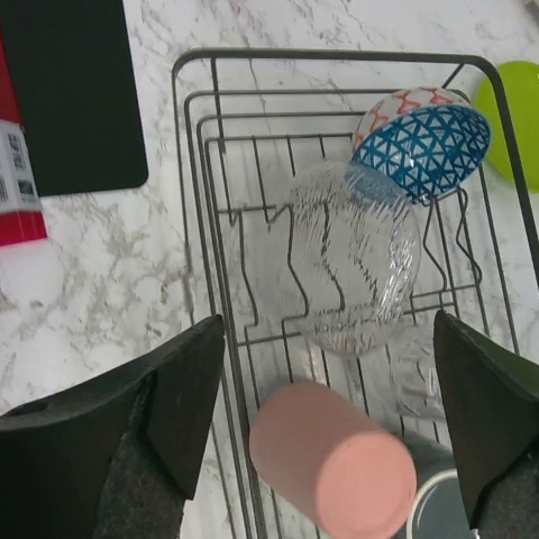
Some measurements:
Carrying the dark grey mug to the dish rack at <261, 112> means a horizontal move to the left in the frame.
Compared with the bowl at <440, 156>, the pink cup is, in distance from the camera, closer.
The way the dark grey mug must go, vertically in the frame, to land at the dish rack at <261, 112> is up.
